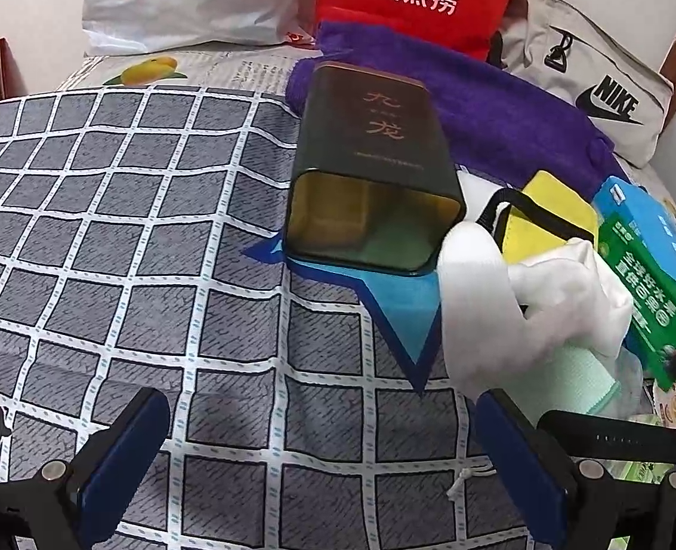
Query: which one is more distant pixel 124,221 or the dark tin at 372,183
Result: pixel 124,221
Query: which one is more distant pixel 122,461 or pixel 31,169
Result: pixel 31,169
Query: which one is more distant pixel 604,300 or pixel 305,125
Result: pixel 305,125
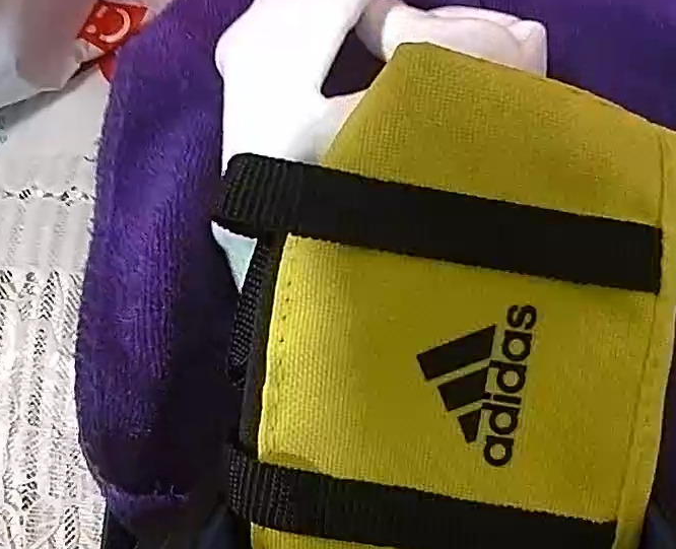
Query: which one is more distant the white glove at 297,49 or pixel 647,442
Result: the white glove at 297,49
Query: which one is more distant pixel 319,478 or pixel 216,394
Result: pixel 216,394
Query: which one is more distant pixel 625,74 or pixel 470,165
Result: pixel 625,74
